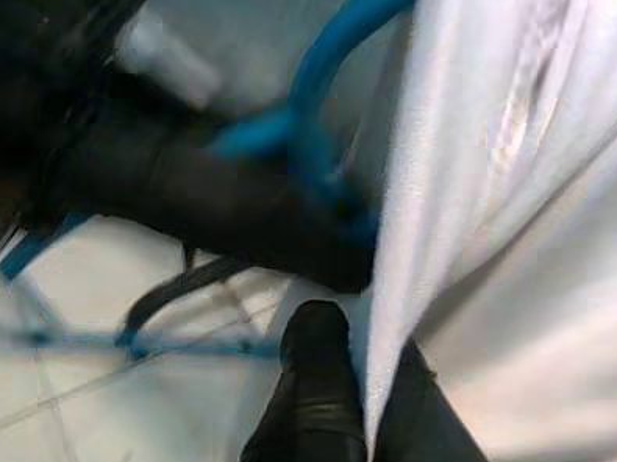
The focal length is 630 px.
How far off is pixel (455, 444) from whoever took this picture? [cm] About 6.6 cm.
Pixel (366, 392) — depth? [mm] Depth: 70 mm.
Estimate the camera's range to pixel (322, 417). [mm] Depth: 64 mm.
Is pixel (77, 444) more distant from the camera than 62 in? Nope.
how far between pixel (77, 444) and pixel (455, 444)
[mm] About 834 mm, straight-line.
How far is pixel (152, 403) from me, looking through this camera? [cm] Roughly 82.4 cm from the viewpoint.
